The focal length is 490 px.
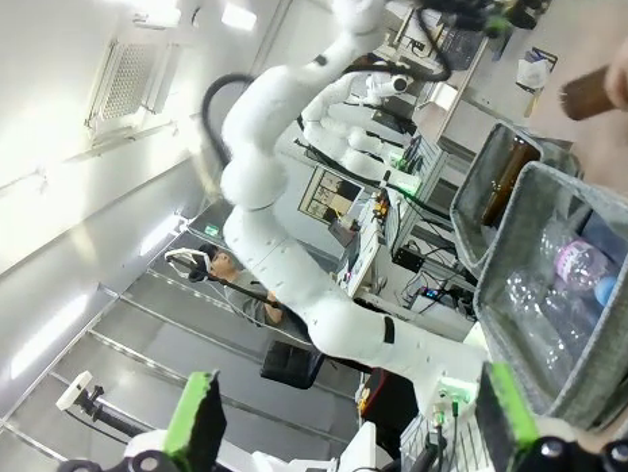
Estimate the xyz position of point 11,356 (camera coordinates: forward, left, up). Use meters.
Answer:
(2.761, 2.038, -0.798)

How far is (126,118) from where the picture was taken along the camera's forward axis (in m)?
3.21

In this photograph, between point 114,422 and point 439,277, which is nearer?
point 114,422

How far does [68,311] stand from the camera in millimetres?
3345

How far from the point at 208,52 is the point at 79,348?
268.0 centimetres

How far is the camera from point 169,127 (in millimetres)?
3900

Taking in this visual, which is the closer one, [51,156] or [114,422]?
[114,422]

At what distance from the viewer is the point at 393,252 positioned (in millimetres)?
2426

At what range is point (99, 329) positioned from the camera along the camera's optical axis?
12.239 feet

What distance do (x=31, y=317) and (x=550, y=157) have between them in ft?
10.74

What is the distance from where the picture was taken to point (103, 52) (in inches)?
104.10

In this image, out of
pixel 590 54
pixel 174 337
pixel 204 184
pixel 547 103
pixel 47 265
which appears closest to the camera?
pixel 590 54

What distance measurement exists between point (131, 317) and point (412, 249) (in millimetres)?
2616

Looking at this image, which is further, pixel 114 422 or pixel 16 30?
pixel 16 30

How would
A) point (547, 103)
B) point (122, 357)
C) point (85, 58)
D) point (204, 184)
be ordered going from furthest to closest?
1. point (204, 184)
2. point (122, 357)
3. point (85, 58)
4. point (547, 103)

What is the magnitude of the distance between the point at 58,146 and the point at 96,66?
1.748ft

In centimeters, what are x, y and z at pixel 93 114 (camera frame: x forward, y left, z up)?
(282.9, 141.2, 77.0)

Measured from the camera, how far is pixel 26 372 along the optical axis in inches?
116.70

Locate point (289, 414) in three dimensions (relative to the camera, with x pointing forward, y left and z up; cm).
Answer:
(379.8, 21.0, -145.6)

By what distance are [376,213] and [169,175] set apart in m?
2.21

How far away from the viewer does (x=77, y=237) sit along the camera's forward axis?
3217 mm

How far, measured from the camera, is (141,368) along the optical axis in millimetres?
3574

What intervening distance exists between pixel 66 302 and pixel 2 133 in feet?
5.22
